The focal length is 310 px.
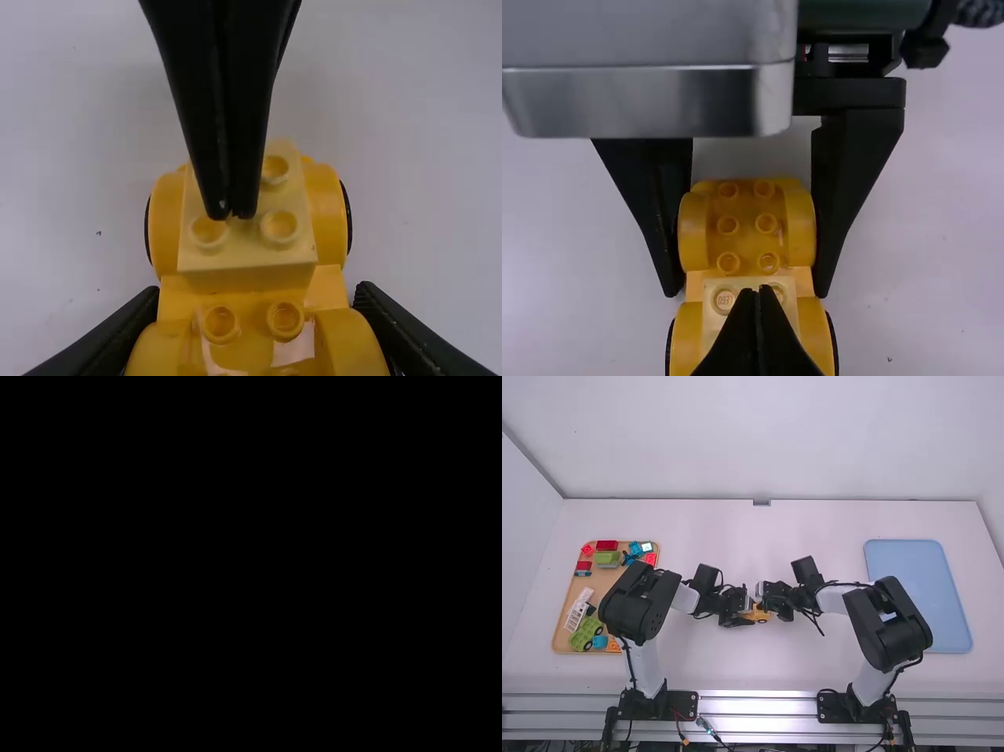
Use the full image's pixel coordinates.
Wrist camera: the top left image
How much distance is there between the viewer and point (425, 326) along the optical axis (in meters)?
0.07

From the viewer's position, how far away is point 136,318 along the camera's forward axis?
0.07 m

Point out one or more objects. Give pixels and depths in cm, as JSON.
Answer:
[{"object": "pale yellow block", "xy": [246, 261], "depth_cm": 7.4}]

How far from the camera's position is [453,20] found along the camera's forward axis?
18.6 cm

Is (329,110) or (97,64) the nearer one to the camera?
(329,110)

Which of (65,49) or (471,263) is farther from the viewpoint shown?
(65,49)

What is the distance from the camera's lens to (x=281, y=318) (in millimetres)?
79

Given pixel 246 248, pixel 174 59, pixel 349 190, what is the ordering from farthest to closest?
pixel 349 190
pixel 246 248
pixel 174 59

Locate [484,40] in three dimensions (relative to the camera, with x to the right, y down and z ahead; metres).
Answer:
(0.131, -0.087, 0.175)

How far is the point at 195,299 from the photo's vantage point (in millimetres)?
83

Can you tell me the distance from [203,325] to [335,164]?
3.35 inches

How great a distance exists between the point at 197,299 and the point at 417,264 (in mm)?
77

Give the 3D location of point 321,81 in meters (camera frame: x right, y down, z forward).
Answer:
(0.033, -0.057, 0.159)

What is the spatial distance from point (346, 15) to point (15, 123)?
196mm

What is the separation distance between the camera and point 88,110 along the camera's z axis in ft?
0.50

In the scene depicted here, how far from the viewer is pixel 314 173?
95 millimetres

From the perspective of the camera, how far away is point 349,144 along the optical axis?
13.7 centimetres
